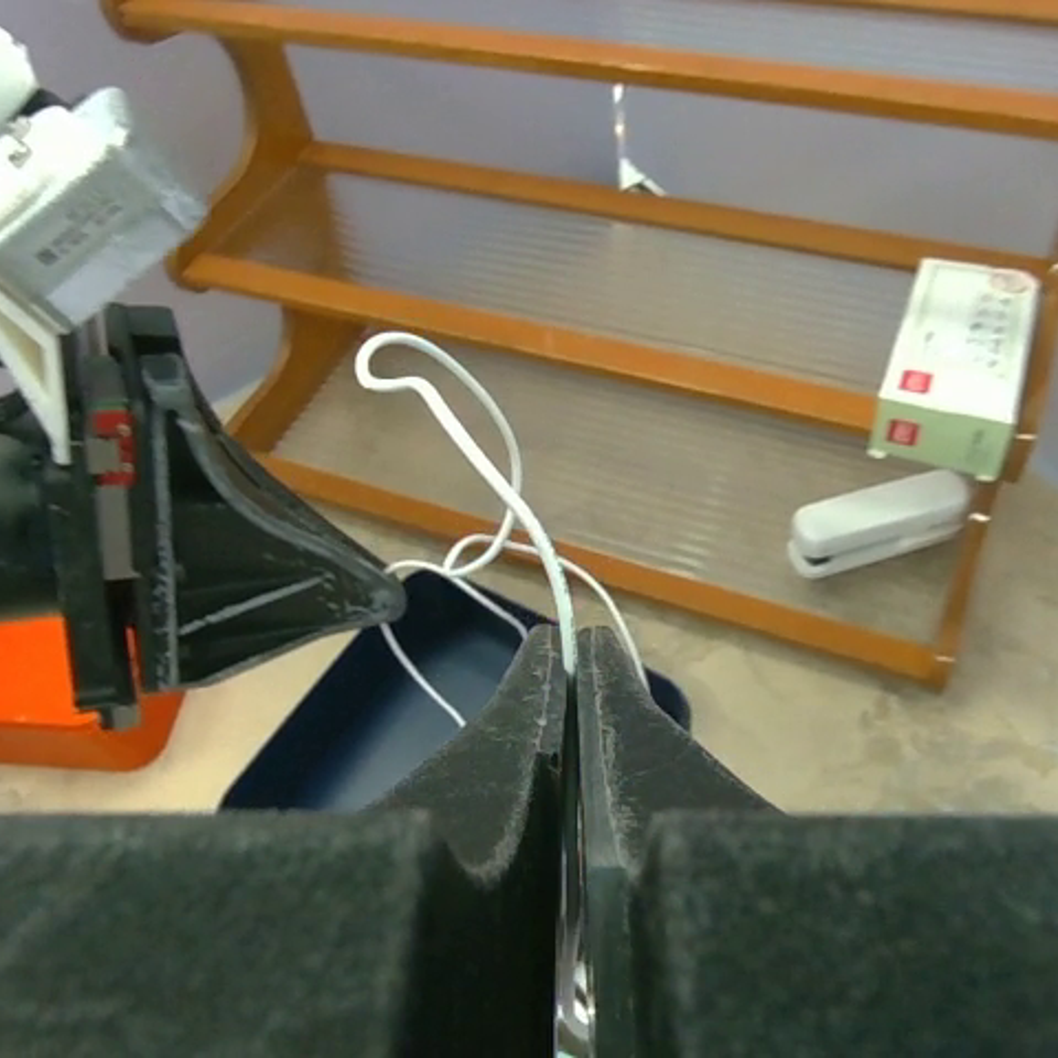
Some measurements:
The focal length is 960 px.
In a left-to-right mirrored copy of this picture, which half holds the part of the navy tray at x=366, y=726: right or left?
right
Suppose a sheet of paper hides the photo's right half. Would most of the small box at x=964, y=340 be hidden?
yes
